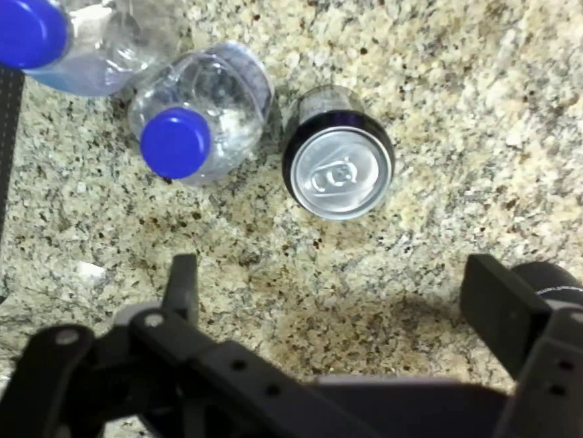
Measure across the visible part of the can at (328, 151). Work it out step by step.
Physical span ≈ 6.0 cm
Edge pixels: (285, 145), (395, 162)
Span in pixels = sqrt((395 - 285)^2 + (162 - 145)^2) = 111 px
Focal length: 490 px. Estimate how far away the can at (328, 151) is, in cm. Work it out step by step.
Distance from the camera = focal length * physical span / span in pixels = 490 * 6.0 / 111 = 26.5 cm
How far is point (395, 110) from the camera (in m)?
0.372
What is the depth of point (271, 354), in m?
0.475
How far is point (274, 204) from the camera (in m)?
0.412
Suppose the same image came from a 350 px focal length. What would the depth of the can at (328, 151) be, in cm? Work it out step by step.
Distance from the camera = focal length * physical span / span in pixels = 350 * 6.0 / 111 = 18.9 cm
